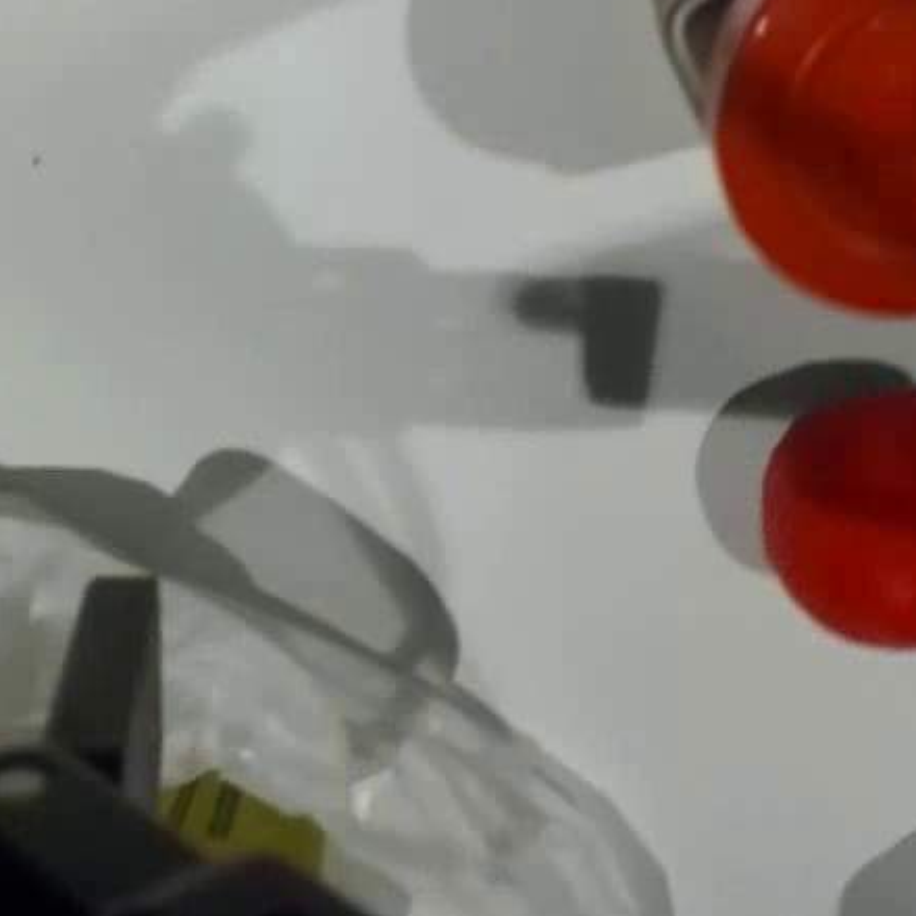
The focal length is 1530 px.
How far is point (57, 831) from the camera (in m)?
0.11
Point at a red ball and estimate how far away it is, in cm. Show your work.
Position in the image: (894, 511)
Edges: (894, 390), (894, 646)
Size in the image = 646 − 390 = 256 px
Real size ≈ 4.4 cm
Depth = focal length × real size / size in the image = 1530 × 4.4 / 256 = 26.3 cm
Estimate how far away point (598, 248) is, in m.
0.28
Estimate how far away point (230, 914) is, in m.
0.09
